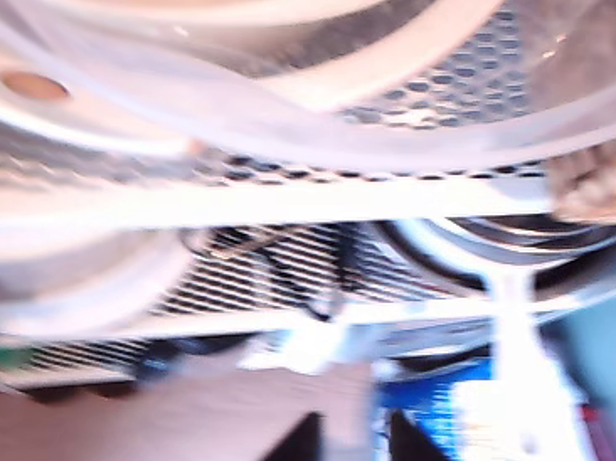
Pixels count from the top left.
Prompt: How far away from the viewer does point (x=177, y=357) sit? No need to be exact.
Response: 75 centimetres.

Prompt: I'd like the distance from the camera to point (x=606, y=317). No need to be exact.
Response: 82 centimetres.

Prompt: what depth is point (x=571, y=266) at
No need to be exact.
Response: 60 centimetres.

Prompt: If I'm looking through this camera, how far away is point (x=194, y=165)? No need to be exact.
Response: 34 centimetres.

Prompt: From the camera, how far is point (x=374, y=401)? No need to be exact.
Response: 116 centimetres.

